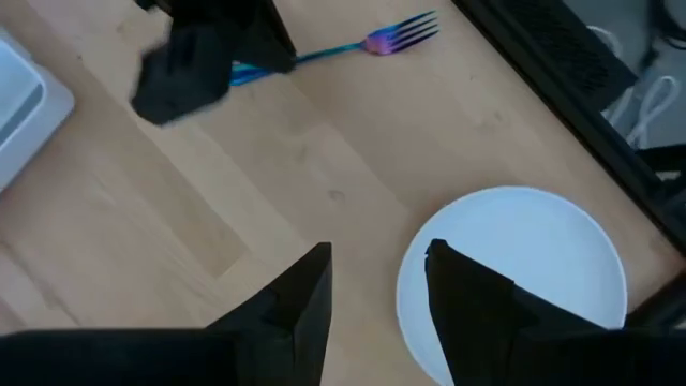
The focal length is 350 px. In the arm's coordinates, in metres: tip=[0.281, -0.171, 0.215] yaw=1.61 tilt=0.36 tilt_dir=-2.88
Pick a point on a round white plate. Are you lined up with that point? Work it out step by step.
Round white plate: at (515, 267)
Spot straight below the gripper: (374, 212)
Offset right in the picture ≈ 0.129 m
Offset up in the picture ≈ -0.050 m
Picture right, in the arm's axes = (cos(yaw), sin(yaw)) = (cos(1.61), sin(1.61)) = (-0.039, 0.999)
Picture up, in the arm's axes = (-sin(yaw), cos(yaw)) = (-0.999, -0.039)
Move = offset right × picture right + offset up × picture up = 0.129 × (-0.039, 0.999) + (-0.050) × (-0.999, -0.039) = (0.045, 0.131) m
Target = tip + move = (0.281, -0.171) + (0.045, 0.131) = (0.326, -0.040) m
Length of the move = √(0.045² + 0.131²) = 0.139 m
Lined up (within 0.02 m)? 0.139 ≥ 0.02, so no
